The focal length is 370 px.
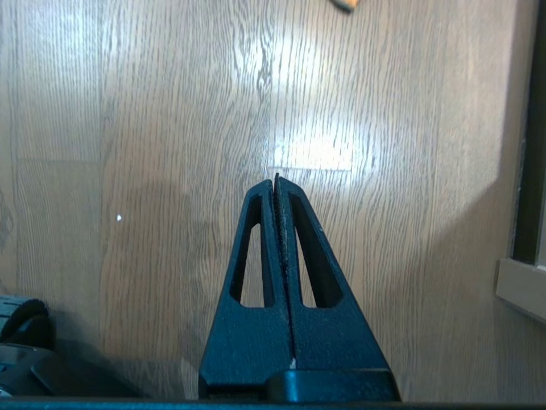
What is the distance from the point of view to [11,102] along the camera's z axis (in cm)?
51.9

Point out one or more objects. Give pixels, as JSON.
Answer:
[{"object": "cloth", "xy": [344, 5]}]

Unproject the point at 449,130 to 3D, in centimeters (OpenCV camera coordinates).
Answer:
(26.4, -11.3, 57.4)

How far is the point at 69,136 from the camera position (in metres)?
0.529

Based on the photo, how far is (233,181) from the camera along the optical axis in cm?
55.2

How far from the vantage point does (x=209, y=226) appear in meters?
0.555

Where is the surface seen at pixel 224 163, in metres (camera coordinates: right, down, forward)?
(-0.076, -0.063, 0.549)

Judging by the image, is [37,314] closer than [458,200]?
Yes

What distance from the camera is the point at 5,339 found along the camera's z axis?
1.419 feet

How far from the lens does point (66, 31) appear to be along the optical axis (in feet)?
1.697

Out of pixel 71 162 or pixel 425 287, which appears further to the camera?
pixel 425 287

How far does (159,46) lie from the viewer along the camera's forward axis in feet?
1.737

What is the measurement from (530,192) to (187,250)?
1.692 ft

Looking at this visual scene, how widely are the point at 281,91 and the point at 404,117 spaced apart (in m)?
0.189

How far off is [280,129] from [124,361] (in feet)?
1.441

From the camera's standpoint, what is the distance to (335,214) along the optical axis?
1.863 ft

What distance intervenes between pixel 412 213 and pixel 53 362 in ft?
1.689
